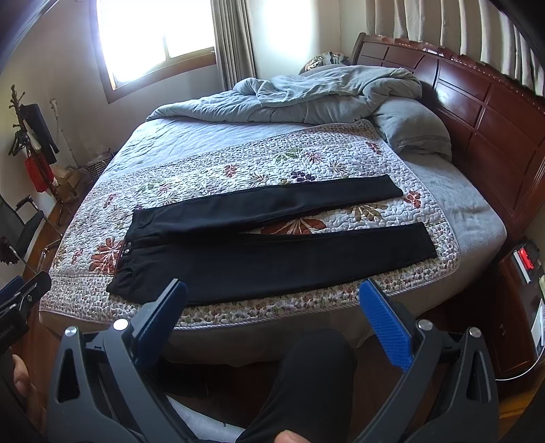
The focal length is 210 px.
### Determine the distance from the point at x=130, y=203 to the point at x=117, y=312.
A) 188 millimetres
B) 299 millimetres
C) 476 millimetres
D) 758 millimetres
C

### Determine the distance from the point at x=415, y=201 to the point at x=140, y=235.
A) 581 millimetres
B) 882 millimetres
B

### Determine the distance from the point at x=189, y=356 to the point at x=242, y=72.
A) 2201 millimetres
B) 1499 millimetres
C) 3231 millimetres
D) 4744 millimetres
A

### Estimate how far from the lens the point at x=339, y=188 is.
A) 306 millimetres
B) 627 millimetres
B

